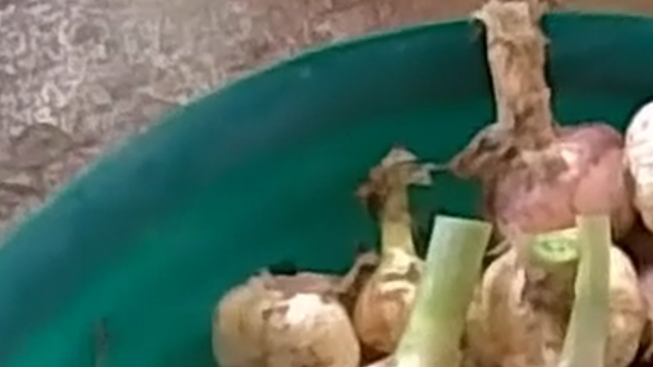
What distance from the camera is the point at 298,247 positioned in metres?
0.498

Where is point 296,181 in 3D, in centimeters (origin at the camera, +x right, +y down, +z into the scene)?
(-1.1, -0.1, 49.1)

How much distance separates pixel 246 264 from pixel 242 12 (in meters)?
0.264

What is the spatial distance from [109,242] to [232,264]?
53mm

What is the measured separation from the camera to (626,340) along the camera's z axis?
17.43 inches

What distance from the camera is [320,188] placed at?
49.6 cm

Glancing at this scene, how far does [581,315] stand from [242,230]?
127 mm

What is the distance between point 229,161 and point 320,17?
0.270 m

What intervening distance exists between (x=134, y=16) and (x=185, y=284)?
263mm

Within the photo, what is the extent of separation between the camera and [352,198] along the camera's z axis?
0.501 metres

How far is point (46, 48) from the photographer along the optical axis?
688 millimetres

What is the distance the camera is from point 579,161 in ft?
1.557

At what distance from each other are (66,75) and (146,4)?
64mm

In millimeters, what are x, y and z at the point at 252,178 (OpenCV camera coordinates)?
(-27, -2, 481)

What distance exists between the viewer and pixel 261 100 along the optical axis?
0.472m

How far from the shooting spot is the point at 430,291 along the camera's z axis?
1.455 ft

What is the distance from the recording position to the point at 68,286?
1.457 ft

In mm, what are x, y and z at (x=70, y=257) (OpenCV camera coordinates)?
(-86, 25, 443)
